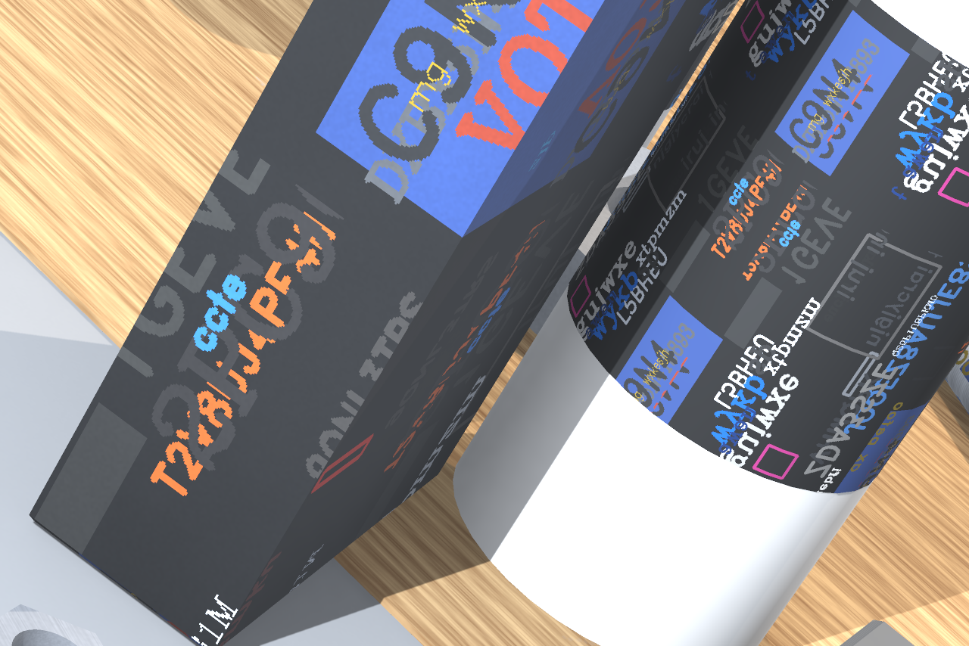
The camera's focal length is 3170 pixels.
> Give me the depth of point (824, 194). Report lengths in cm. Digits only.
47.9
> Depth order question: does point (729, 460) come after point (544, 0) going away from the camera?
Yes.
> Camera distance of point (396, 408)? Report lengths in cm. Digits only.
46.2
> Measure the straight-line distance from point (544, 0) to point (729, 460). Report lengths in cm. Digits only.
11.2
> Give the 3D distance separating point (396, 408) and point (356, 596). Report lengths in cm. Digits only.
4.4
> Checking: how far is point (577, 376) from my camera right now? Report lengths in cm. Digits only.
50.9
